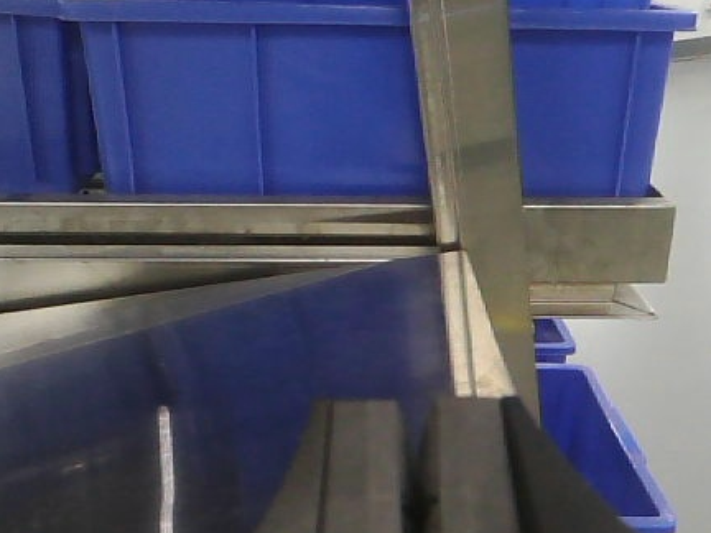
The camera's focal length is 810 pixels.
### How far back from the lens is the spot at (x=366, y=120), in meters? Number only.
0.599

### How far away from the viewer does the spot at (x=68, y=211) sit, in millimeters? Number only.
654

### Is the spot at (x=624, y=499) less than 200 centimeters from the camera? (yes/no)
Yes

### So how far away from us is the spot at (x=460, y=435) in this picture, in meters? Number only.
0.106

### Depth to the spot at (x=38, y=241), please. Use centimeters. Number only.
67.2

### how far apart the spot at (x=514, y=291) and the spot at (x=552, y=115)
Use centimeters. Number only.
14.6

